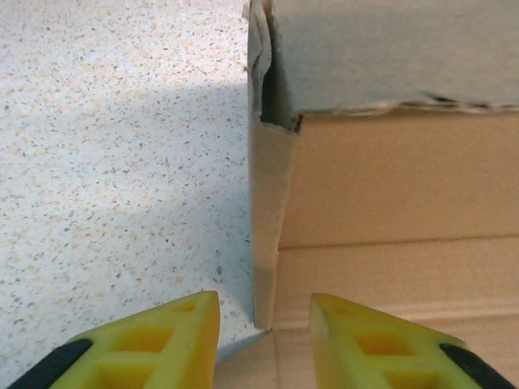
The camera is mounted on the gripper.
- Could you work out how far sideways the hand has to go to line up with the brown corrugated paper box at column 404, row 250?
- right: 9 centimetres
- Measured only along the gripper's pointing direction, how far away from the fingertips is the brown corrugated paper box at column 404, row 250?
- 10 centimetres
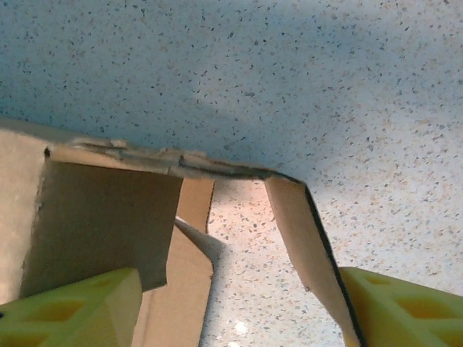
- Could you work out how far sideways the hand has to go to line up with the brown corrugated-cardboard paper box at column 90, row 205?
- left: 4 centimetres
